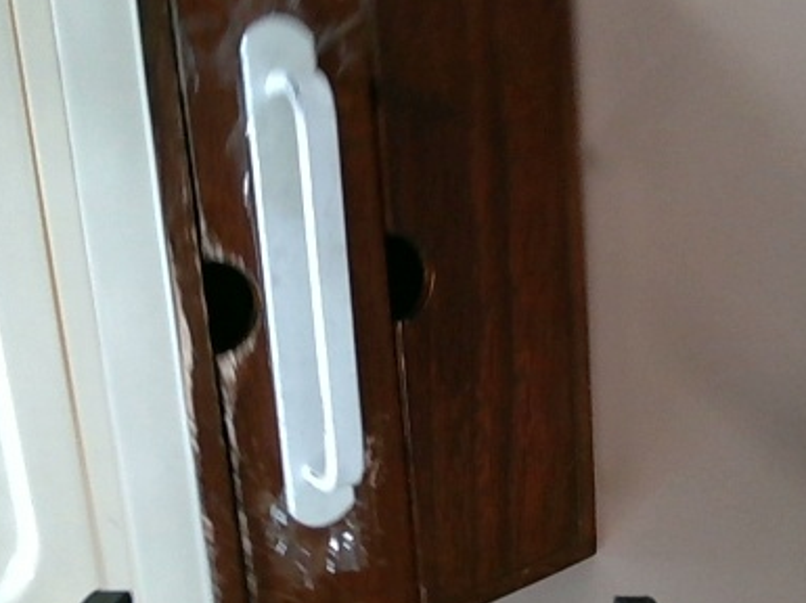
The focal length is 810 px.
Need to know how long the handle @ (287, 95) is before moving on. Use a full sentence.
The estimated length of the handle @ (287, 95) is 21.3 centimetres.
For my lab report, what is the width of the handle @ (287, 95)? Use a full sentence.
The handle @ (287, 95) is approximately 3.4 centimetres in width.
